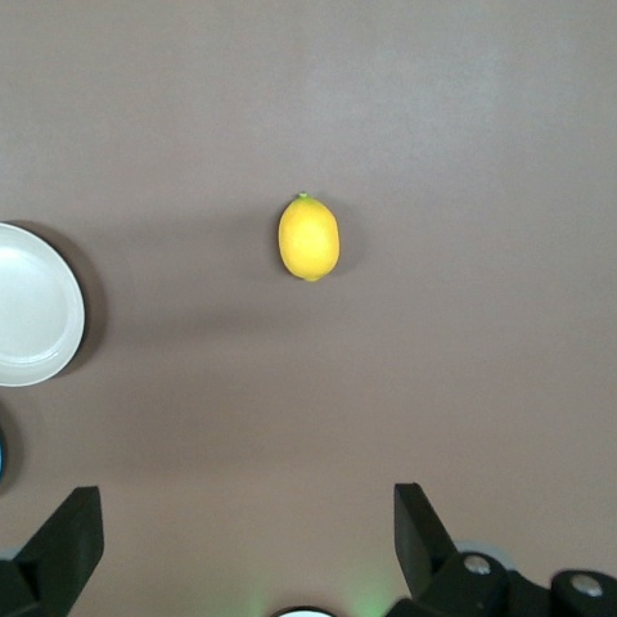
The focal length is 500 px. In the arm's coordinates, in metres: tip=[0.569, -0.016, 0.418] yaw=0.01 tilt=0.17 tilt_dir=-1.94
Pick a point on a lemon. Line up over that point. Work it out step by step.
Lemon: pixel (309, 230)
Going straight down, the gripper lands at: (291, 268)
Offset right in the image ≈ 0.019 m
Offset up in the image ≈ 0.042 m
Image right, in the arm's axes = (cos(yaw), sin(yaw)) = (cos(0.01), sin(0.01)) = (1.000, 0.010)
Image up, in the arm's axes = (-sin(yaw), cos(yaw)) = (-0.010, 1.000)
Move = offset right × image right + offset up × image up = 0.019 × (1.000, 0.010) + 0.042 × (-0.010, 1.000) = (0.019, 0.042) m
New position = tip + move = (0.569, -0.016) + (0.019, 0.042) = (0.588, 0.026) m
Length of the move = √(0.019² + 0.042²) = 0.046 m
Lined up before the move (within 0.02 m)? 0.046 ≥ 0.02, so no
